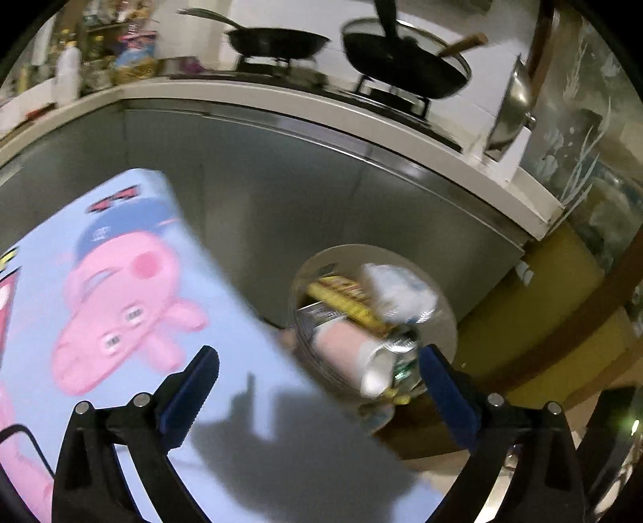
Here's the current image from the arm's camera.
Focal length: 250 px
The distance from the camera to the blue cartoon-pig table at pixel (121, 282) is 17.6 cm.
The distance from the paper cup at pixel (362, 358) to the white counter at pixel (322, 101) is 40.1 cm.
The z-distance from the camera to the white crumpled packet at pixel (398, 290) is 25.3 cm.
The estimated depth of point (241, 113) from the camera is 40.5 cm.
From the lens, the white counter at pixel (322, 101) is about 34.6 cm away.
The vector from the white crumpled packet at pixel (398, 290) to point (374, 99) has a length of 51.1 cm.
